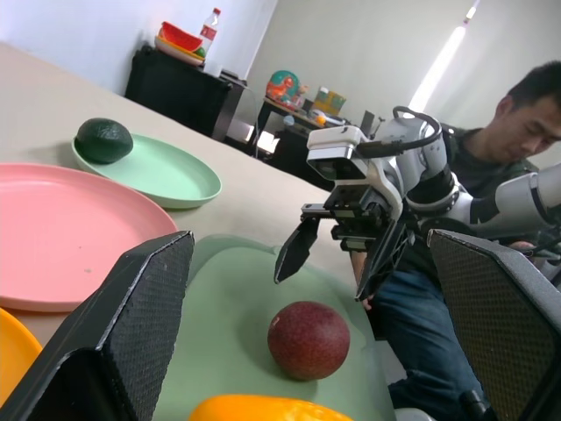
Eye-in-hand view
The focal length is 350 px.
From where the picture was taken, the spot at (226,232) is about 0.418 m away.
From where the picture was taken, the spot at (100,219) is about 0.326 m away.
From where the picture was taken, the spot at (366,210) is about 0.292 m away.
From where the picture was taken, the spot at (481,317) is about 0.076 m away.
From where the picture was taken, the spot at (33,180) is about 0.332 m away.
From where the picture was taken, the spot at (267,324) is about 0.299 m away.
